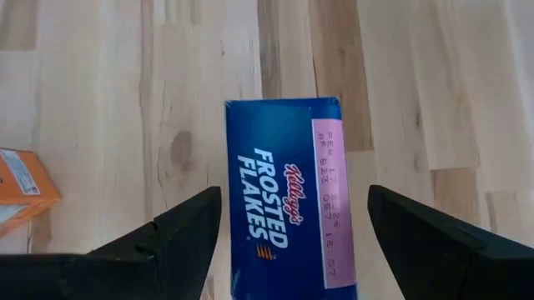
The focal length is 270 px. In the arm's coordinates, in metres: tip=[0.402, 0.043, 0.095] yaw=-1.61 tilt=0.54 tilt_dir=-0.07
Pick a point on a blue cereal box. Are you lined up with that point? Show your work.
Blue cereal box: pixel (289, 209)
Going straight down, the gripper lands at: (298, 197)
Error right in the picture ≈ -0.006 m
Error up in the picture ≈ -0.004 m
Picture right, in the arm's axes = (cos(yaw), sin(yaw)) = (cos(-1.61), sin(-1.61)) = (-0.039, -0.999)
Picture up, in the arm's axes = (-sin(yaw), cos(yaw)) = (0.999, -0.039)
Move = error right × picture right + error up × picture up = -0.006 × (-0.039, -0.999) + (-0.004) × (0.999, -0.039) = (-0.004, 0.006) m
New position = tip + move = (0.402, 0.043) + (-0.004, 0.006) = (0.398, 0.049) m
Distance to move = √((-0.004)² + 0.006²) = 0.007 m
Lined up (within 0.02 m)? 0.007 < 0.02, so yes
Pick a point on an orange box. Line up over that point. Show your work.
Orange box: pixel (28, 190)
Going straight down, the gripper lands at: (298, 197)
Error right in the picture ≈ -0.172 m
Error up in the picture ≈ 0.005 m
Picture right, in the arm's axes = (cos(yaw), sin(yaw)) = (cos(-1.61), sin(-1.61)) = (-0.039, -0.999)
Picture up, in the arm's axes = (-sin(yaw), cos(yaw)) = (0.999, -0.039)
Move = error right × picture right + error up × picture up = -0.172 × (-0.039, -0.999) + 0.005 × (0.999, -0.039) = (0.012, 0.172) m
New position = tip + move = (0.402, 0.043) + (0.012, 0.172) = (0.414, 0.215) m
Distance to move = √(0.012² + 0.172²) = 0.172 m
Lined up to begin with (within 0.02 m)? 0.172 ≥ 0.02, so no
